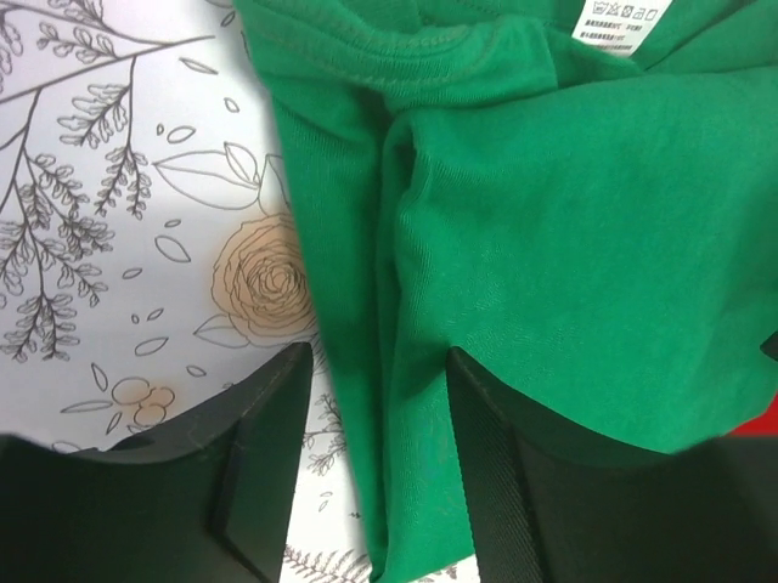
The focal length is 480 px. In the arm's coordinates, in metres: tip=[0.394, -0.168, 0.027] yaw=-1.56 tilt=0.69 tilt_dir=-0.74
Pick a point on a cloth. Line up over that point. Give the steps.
Cloth: pixel (536, 201)
Spot straight below the gripper: (375, 353)
Gap right in the image ≈ 0.039 m
Gap up in the image ≈ 0.049 m
Image right, in the arm's axes = (cos(yaw), sin(yaw)) = (cos(-1.56), sin(-1.56)) = (0.011, -1.000)
Image up, in the arm's axes = (-sin(yaw), cos(yaw)) = (1.000, 0.011)
Move = gap right × image right + gap up × image up = 0.039 × (0.011, -1.000) + 0.049 × (1.000, 0.011) = (0.049, -0.038) m
New position = tip + move = (0.394, -0.168) + (0.049, -0.038) = (0.443, -0.206) m
Distance to move = √(0.049² + (-0.038)²) = 0.062 m
Lined up before moving (within 0.02 m)? 0.062 ≥ 0.02, so no
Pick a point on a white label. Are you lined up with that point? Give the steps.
White label: pixel (614, 27)
Spot straight below the gripper: (375, 353)
Gap right in the image ≈ 0.081 m
Gap up in the image ≈ 0.095 m
Image right, in the arm's axes = (cos(yaw), sin(yaw)) = (cos(-1.56), sin(-1.56)) = (0.011, -1.000)
Image up, in the arm's axes = (-sin(yaw), cos(yaw)) = (1.000, 0.011)
Move = gap right × image right + gap up × image up = 0.081 × (0.011, -1.000) + 0.095 × (1.000, 0.011) = (0.096, -0.080) m
New position = tip + move = (0.394, -0.168) + (0.096, -0.080) = (0.490, -0.248) m
Distance to move = √(0.096² + (-0.080)²) = 0.125 m
Lined up (within 0.02 m)? 0.125 ≥ 0.02, so no
